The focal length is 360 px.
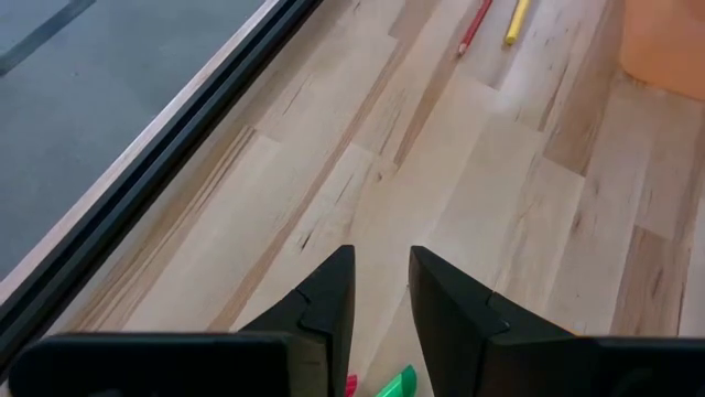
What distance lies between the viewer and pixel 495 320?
0.064 m

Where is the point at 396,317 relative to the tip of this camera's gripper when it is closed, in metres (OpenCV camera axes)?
(0.017, 0.056, 0.124)

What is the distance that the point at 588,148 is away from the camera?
0.295m

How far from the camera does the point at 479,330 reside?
0.063m

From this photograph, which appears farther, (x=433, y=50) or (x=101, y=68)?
(x=101, y=68)

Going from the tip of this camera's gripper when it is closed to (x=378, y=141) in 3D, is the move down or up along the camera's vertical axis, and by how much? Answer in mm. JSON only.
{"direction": "up", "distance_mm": 66}

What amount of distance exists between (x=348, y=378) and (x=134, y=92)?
1.435m

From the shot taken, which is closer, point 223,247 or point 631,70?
point 223,247

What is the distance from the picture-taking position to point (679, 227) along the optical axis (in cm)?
27.4

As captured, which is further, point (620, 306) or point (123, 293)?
point (620, 306)

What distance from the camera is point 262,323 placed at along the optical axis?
6.2cm

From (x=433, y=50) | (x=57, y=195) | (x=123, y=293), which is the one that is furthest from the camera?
(x=57, y=195)

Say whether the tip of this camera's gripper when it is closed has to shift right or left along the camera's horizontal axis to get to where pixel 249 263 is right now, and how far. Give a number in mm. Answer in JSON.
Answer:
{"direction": "left", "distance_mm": 81}

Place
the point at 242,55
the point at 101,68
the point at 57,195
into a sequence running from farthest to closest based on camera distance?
the point at 101,68 → the point at 57,195 → the point at 242,55

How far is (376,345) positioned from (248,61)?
238 mm

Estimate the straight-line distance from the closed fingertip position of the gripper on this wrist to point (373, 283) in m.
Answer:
0.135

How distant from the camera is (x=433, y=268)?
88 millimetres

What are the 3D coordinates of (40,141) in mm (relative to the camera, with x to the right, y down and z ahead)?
(-1065, -203, 1195)

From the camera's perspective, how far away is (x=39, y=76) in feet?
4.239

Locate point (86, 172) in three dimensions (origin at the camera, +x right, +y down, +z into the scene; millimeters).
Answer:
(-884, -96, 1163)

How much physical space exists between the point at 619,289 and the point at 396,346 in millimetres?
167

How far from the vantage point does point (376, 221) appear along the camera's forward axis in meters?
0.257

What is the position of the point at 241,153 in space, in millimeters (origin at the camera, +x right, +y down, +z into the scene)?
(-85, -36, 268)

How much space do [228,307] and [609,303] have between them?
260mm

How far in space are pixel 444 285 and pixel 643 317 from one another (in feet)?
0.834

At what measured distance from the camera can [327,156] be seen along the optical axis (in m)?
0.273

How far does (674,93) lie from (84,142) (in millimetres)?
1504
